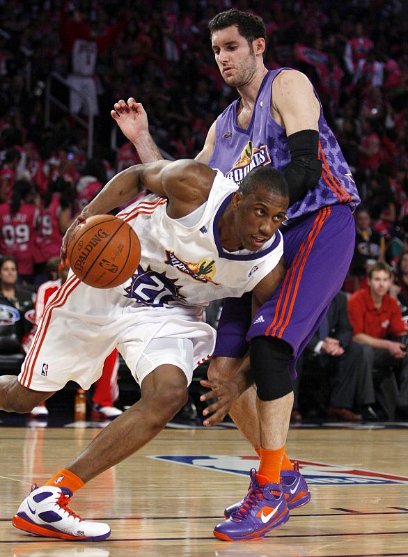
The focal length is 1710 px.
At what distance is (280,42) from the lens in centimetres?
3142

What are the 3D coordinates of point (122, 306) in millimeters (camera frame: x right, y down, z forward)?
(-325, 113, 6840)

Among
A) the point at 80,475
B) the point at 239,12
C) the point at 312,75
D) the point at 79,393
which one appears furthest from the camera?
the point at 312,75

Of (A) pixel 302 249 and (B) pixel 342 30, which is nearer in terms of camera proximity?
(A) pixel 302 249

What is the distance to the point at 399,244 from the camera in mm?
20234

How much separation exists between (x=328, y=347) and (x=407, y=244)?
4521mm

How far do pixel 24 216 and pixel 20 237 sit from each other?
8.5 inches

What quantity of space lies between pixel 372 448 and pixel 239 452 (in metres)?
1.18

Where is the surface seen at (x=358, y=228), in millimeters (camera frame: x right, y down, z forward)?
(1844, -595, 20406)

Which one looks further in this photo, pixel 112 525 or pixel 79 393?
pixel 79 393

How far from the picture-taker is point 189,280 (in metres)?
6.57

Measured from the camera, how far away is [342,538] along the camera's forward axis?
241 inches

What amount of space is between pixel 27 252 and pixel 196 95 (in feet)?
33.8

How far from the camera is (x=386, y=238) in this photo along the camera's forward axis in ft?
68.7

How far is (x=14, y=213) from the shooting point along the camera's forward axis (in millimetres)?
17359

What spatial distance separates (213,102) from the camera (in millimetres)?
27656

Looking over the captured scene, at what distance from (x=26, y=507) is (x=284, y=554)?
96cm

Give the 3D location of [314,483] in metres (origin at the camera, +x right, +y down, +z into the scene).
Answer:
(0.57, 1.05, 8.74)

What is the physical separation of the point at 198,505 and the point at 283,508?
1061 millimetres

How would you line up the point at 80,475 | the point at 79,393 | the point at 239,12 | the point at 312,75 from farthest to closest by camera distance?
the point at 312,75 → the point at 79,393 → the point at 239,12 → the point at 80,475

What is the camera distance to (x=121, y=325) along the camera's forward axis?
670 centimetres

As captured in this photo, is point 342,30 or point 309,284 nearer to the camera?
point 309,284

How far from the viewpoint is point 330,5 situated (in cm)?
3537
